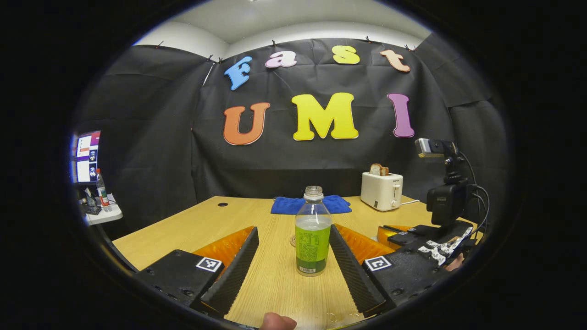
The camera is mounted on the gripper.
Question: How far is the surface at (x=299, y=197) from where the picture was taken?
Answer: 71.8 cm

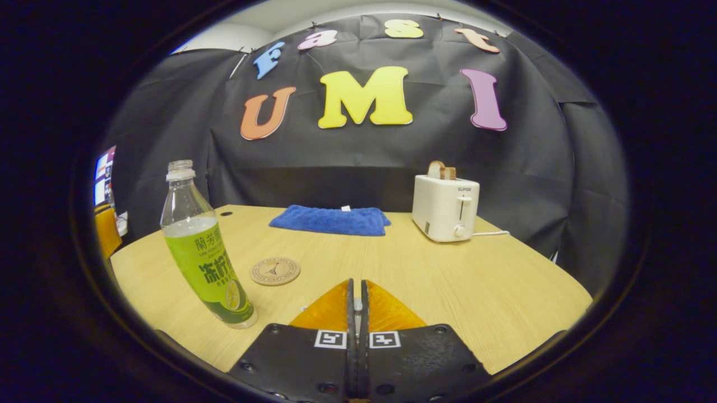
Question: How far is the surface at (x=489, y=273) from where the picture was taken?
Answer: 26.0 cm

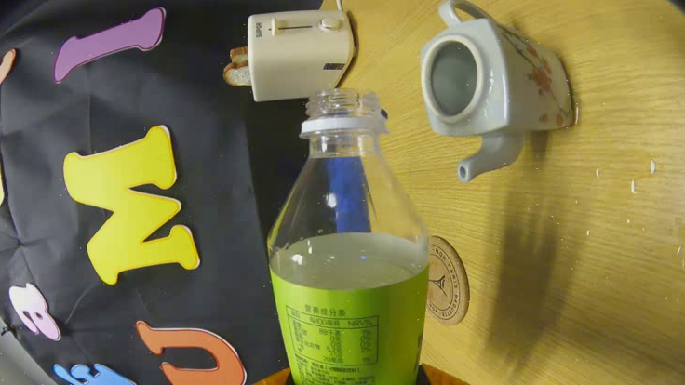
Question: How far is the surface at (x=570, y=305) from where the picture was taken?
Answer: 14.5 cm

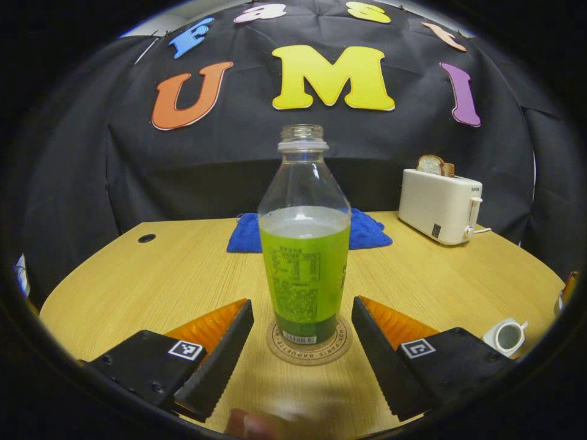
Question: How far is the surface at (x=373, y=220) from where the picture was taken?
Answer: 43.2 cm

